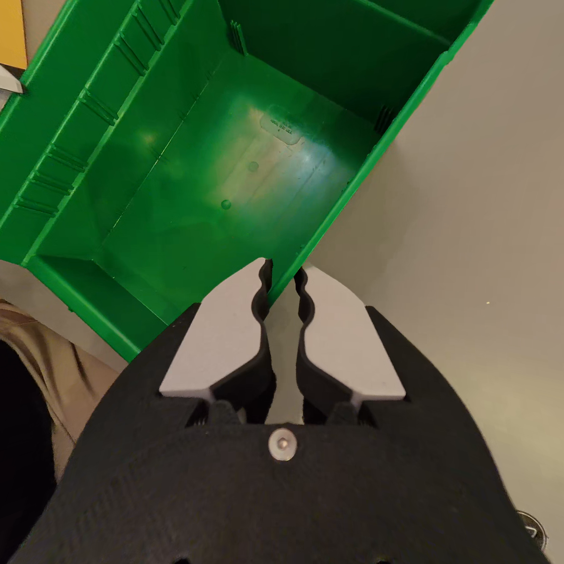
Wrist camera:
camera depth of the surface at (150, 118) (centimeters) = 20.4
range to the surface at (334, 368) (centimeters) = 7.0
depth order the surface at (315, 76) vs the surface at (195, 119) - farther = surface at (195, 119)
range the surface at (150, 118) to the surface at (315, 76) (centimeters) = 14.3
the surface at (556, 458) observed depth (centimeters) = 17.8
